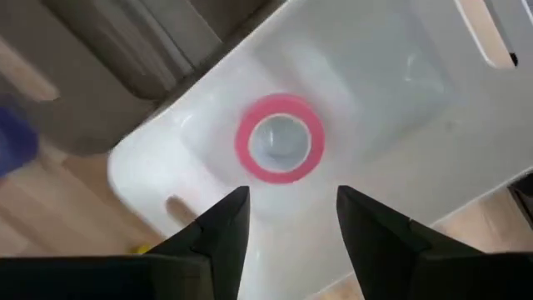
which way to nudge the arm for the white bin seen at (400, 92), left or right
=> right
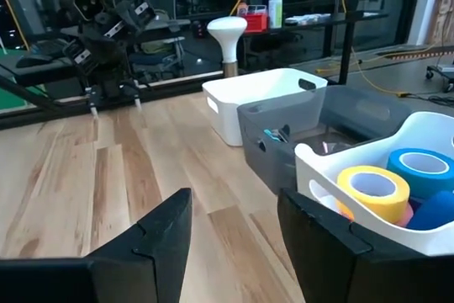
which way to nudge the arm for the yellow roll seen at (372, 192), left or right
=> right
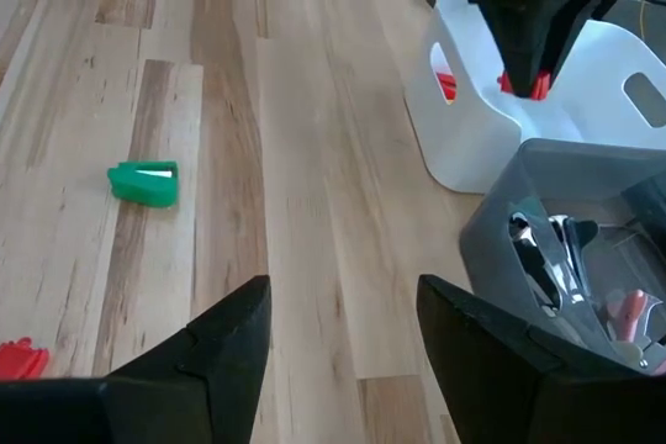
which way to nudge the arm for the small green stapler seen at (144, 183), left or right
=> left
